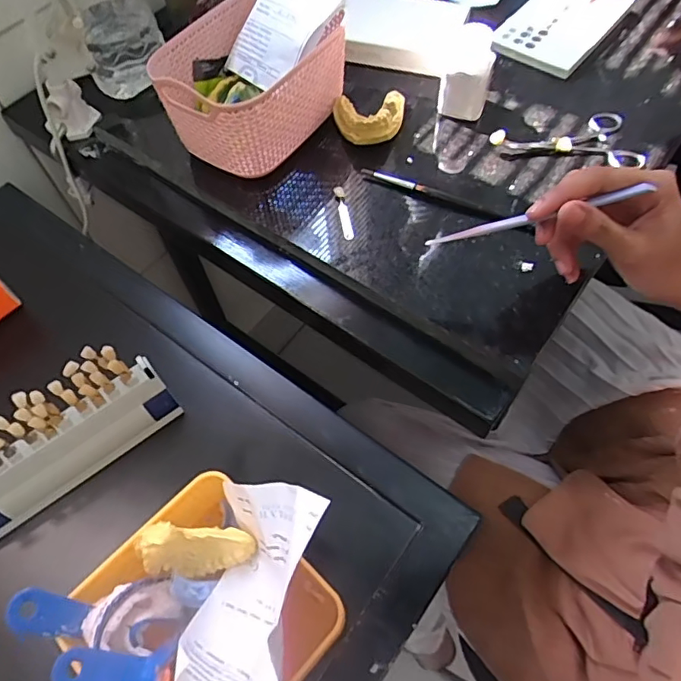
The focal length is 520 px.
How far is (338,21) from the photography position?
0.48 m

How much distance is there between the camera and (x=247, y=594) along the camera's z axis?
330 mm

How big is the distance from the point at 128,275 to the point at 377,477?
0.32 metres

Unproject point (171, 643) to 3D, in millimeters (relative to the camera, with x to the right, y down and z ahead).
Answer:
(-101, 180, 311)

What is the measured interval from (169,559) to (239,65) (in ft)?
1.41

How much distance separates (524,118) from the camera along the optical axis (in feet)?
1.68

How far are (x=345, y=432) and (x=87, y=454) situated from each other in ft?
0.67

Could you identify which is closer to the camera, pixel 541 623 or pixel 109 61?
pixel 541 623

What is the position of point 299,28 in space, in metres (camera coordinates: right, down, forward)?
(-0.037, -0.279, 0.468)

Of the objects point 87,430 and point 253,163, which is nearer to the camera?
point 87,430

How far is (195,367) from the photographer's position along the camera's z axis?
47.2 cm

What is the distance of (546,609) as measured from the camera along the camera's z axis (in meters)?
0.46

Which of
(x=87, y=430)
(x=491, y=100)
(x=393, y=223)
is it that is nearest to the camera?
(x=87, y=430)

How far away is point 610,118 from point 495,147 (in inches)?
5.04

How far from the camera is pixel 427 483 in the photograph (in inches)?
16.06

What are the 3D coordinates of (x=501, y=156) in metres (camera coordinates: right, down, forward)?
(0.148, -0.169, 0.482)

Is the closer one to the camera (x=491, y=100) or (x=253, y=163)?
(x=253, y=163)

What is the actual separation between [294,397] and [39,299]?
27.4cm

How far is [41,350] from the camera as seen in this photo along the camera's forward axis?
1.700 feet

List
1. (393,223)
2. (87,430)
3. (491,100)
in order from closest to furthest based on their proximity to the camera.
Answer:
(87,430) → (393,223) → (491,100)

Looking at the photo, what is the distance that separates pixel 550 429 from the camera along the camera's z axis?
0.63 metres

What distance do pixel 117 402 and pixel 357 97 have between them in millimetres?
417

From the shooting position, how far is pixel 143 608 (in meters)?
0.33
